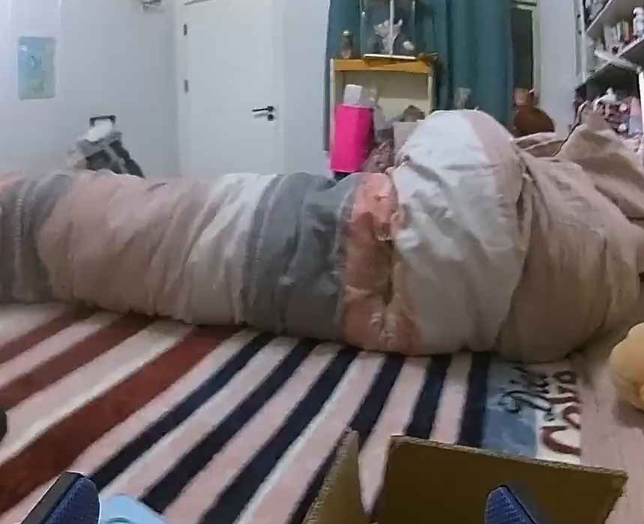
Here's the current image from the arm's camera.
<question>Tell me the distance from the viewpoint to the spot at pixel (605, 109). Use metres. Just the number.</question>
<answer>1.810</answer>
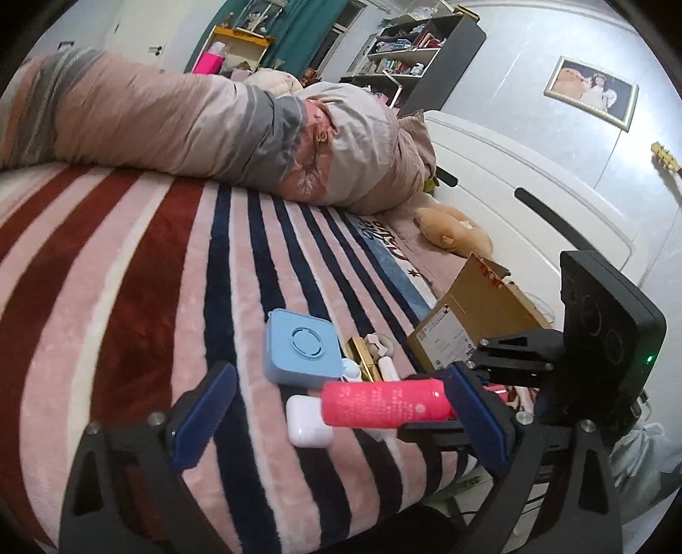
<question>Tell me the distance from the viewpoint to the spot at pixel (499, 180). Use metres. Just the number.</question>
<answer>0.894</answer>
